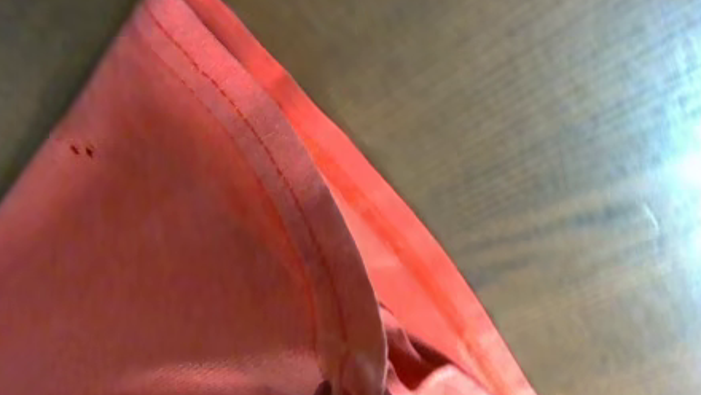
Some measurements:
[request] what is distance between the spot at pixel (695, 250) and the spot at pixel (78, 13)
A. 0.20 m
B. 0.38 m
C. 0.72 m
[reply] A. 0.20 m
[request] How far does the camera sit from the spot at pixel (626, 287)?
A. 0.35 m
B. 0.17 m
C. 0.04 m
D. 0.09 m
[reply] B. 0.17 m
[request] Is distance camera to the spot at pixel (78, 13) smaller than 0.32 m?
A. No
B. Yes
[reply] B. Yes
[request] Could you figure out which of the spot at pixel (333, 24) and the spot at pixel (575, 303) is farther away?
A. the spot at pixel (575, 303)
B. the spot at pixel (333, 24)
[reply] A. the spot at pixel (575, 303)
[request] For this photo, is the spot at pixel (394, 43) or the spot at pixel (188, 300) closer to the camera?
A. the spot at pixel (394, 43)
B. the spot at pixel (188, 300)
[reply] A. the spot at pixel (394, 43)
